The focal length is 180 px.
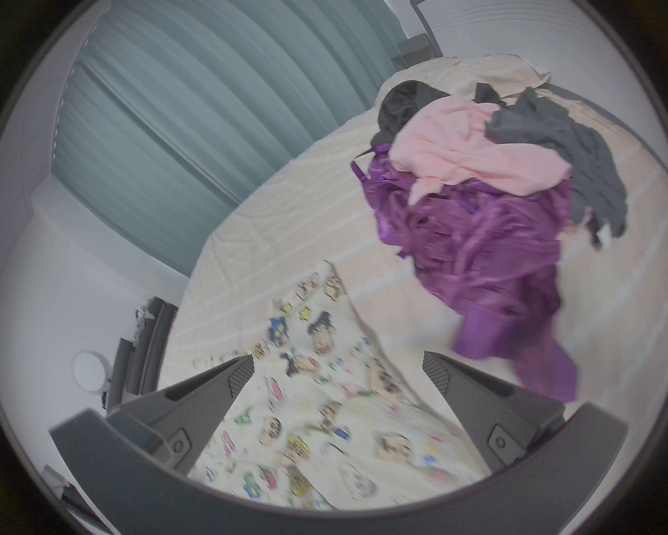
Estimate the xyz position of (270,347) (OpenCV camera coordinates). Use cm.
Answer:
(-9.9, 12.7, 26.4)

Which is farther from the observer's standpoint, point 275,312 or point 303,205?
point 303,205

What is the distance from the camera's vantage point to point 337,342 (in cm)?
20.1

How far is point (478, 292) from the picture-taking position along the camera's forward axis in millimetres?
117

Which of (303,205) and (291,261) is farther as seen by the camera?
(303,205)

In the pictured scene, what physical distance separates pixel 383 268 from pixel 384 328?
8.2 cm

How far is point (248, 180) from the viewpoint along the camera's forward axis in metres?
1.269

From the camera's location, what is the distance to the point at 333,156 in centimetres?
58.2

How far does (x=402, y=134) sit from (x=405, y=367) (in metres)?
0.337

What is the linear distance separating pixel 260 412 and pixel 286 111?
56.39 inches

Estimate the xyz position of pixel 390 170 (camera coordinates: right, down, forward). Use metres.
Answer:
(0.101, -0.170, 0.283)

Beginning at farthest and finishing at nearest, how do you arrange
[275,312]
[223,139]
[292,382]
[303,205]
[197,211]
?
[197,211], [223,139], [303,205], [275,312], [292,382]

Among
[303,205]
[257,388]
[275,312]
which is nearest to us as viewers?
[257,388]

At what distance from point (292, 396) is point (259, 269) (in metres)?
0.333

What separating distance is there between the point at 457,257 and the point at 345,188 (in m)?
0.326

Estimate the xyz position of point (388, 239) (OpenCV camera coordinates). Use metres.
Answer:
(0.077, -0.040, 0.244)

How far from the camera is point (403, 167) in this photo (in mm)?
238

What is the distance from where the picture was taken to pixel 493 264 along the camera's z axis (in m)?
0.117

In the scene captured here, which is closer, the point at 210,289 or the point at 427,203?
the point at 427,203

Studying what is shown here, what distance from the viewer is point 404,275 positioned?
0.721ft

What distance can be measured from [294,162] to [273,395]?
0.976 m

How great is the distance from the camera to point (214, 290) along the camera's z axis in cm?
59.8

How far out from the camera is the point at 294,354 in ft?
0.735
